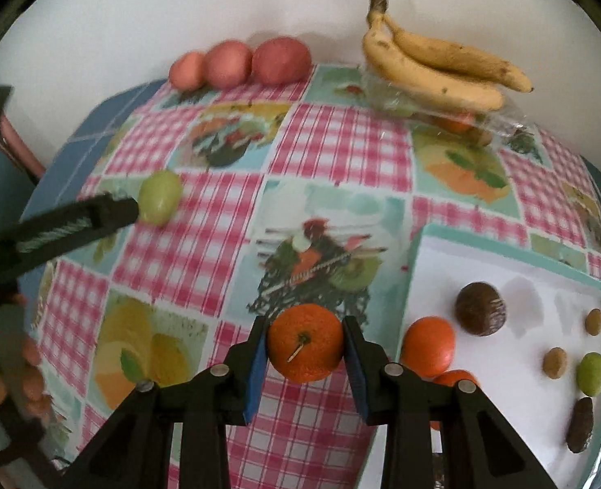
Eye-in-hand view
Could you estimate how far the white tray at (508, 264) is from the camera? Report lengths in m.
=> 0.145
Say whether the orange mandarin at (306, 347) is located less than 0.13 m from the camera that shot this.
=> Yep
Quick one: depth of the dark round fruit at (481, 308)? Report lengths in m.
=> 0.117
